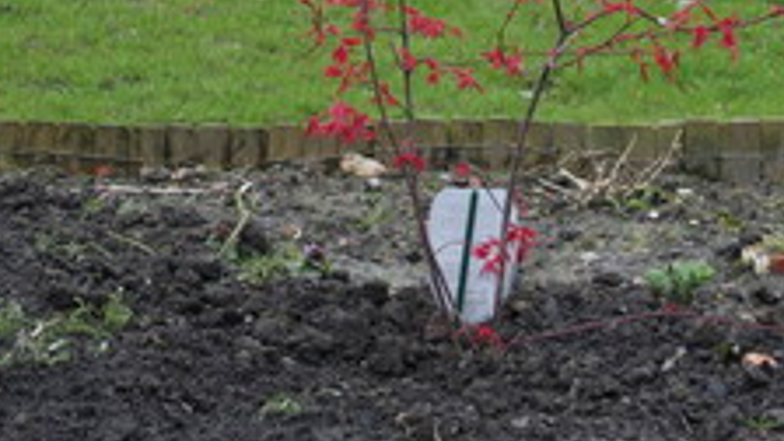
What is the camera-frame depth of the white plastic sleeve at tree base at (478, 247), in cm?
405.9
